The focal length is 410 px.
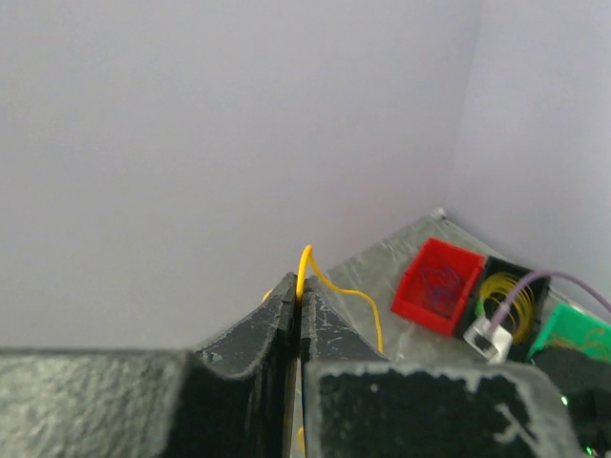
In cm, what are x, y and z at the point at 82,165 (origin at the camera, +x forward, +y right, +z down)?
(51.5, -27.5, -7.8)

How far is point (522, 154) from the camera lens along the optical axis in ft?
2.68

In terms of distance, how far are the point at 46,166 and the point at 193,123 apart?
0.603 feet

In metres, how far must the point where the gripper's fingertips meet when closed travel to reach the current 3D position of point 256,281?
0.67

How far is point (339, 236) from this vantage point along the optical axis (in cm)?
88.3

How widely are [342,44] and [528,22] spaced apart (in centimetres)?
35.1

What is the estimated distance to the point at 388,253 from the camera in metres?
0.95

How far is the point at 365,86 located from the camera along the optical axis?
0.70 m

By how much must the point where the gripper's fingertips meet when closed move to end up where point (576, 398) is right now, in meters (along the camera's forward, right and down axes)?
(0.243, 0.268, 0.149)

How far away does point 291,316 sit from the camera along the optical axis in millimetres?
102

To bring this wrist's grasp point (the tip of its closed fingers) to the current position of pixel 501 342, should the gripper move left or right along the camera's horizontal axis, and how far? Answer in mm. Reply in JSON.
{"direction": "right", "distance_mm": 238}

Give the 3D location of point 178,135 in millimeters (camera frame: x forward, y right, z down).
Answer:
(563, -172, -127)

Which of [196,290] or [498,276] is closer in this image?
[196,290]

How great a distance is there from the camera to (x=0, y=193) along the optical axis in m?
0.48

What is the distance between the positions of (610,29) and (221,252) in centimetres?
71.3

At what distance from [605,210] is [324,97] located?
0.55 m

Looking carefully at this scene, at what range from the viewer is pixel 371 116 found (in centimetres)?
75.1

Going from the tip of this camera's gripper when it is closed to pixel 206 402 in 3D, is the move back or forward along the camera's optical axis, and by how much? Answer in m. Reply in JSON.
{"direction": "back", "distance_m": 0.112}

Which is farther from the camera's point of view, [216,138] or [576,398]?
[216,138]

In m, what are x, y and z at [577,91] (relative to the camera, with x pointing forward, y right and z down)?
(0.685, 0.465, -0.236)

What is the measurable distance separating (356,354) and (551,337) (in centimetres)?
76.9

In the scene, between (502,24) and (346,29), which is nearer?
(346,29)

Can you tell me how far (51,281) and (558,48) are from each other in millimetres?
874

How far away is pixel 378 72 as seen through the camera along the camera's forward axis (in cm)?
70.6

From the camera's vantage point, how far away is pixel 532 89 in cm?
74.8

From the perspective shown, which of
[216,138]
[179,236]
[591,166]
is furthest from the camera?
[591,166]

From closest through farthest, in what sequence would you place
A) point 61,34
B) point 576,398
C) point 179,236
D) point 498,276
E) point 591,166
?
point 576,398, point 61,34, point 179,236, point 591,166, point 498,276
